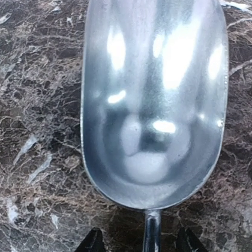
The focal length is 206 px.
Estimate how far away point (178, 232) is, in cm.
9.8
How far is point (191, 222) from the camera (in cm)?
10.4
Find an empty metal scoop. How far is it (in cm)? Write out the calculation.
Pixel: (155, 97)
Endpoints: (80, 132), (223, 132)
Span in pixels = 223 − 80 = 143 px
Actual span ≈ 8.1 cm
Depth = focal length × actual span / span in pixels = 206 × 8.1 / 143 = 11.7 cm
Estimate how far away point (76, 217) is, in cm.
10.5
